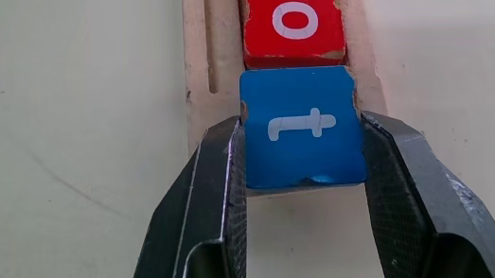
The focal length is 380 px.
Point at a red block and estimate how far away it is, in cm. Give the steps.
Pixel: (292, 15)
Edge pixels: (245, 21), (341, 19)
Apparent size = √((341 - 245)² + (21 - 19)²) = 96 px
True size ≈ 2.9 cm
Distance = focal length × true size / apparent size = 380 × 2.9 / 96 = 11.5 cm
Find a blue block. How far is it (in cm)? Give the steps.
Pixel: (298, 112)
Edge pixels: (298, 68), (306, 186)
Apparent size = √((306 - 298)² + (186 - 68)²) = 118 px
True size ≈ 3.2 cm
Distance = focal length × true size / apparent size = 380 × 3.2 / 118 = 10.3 cm
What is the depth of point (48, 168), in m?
0.123
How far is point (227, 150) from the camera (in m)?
0.080
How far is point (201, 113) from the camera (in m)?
0.113
